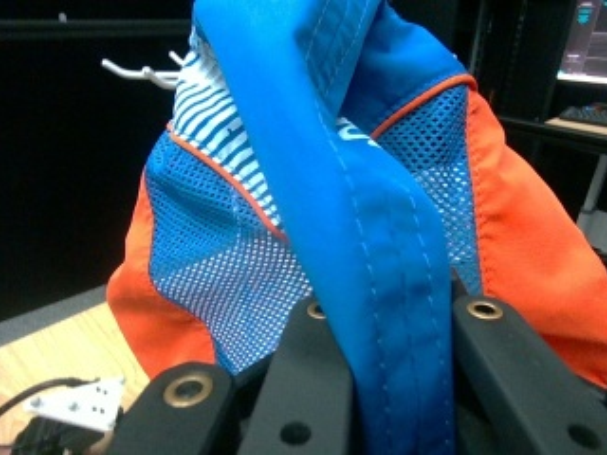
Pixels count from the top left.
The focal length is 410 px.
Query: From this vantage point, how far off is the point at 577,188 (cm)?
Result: Looks like 185.1 centimeters.
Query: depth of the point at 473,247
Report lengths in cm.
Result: Looks like 10.5 centimeters.
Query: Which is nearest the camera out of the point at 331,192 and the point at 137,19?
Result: The point at 331,192 is nearer.
